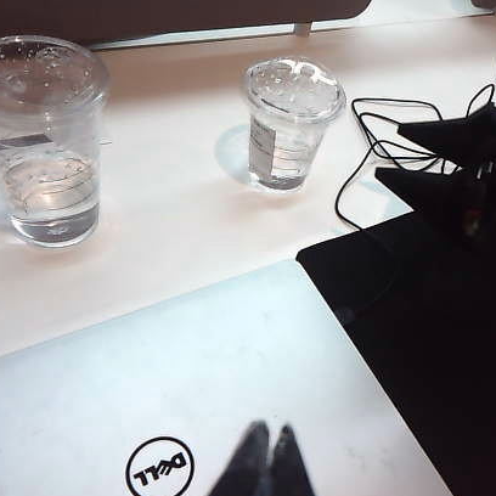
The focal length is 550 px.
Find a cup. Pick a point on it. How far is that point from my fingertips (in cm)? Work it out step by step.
Where the fingertips would meet: at (272, 445), depth: about 9.5 cm
Cup: at (33, 91), depth: about 35.9 cm
Forward = object depth - fingertip depth = 35.9 - 9.5 = 26.4 cm
Right of the fingertips: about -18.0 cm
Down from the fingertips: about -12.4 cm
Straight-line distance = sqrt(forward^2 + right^2 + down^2) = sqrt(26.4^2 + (-18.0)^2 + (-12.4)^2) = 34.3 cm
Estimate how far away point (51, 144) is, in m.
0.369
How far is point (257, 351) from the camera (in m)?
0.410
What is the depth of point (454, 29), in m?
0.891
